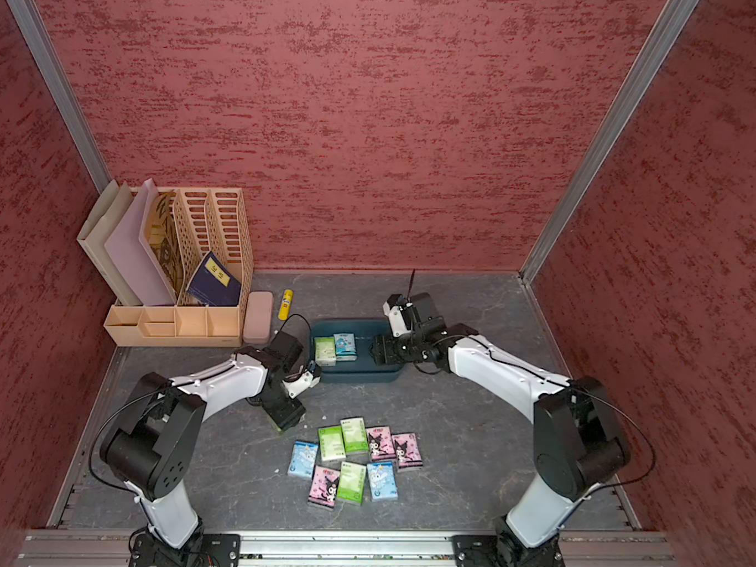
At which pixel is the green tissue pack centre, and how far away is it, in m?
(354, 430), 0.891 m
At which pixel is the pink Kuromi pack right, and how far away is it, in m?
(406, 446), 0.868 m
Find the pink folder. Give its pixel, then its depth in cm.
(145, 280), 105.2 cm
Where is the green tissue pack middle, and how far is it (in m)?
(332, 445), 0.868 m
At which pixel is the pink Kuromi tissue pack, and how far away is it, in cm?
(381, 447), 86.7 cm
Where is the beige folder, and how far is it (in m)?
(108, 211), 0.931 m
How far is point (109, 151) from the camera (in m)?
0.972
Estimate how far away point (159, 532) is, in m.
0.605
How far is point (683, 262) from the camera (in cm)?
74.2
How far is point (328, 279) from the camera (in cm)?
122.4
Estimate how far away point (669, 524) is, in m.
0.777
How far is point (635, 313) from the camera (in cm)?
85.8
